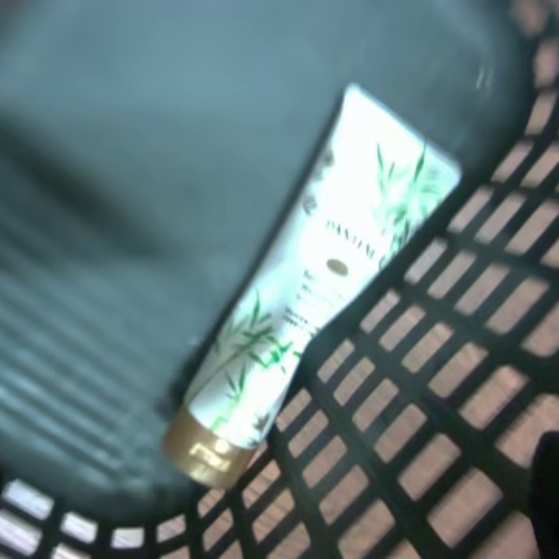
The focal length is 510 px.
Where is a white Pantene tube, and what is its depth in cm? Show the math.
Position in the image: (382, 179)
Endpoints: (216, 485), (407, 126)
Size in pixels = √((407 − 216)² + (485 − 126)²) = 407 px
Actual size ≈ 21.2 cm
Distance from the camera = focal length × actual size ÷ size in pixels = 510 × 21.2 ÷ 407 = 26.6 cm
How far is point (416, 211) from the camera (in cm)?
26.9
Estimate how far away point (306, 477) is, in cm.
24.3
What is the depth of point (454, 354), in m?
0.219
